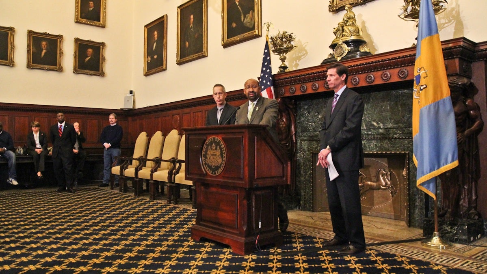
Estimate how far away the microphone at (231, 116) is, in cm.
437.7
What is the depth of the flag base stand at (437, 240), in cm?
381.8
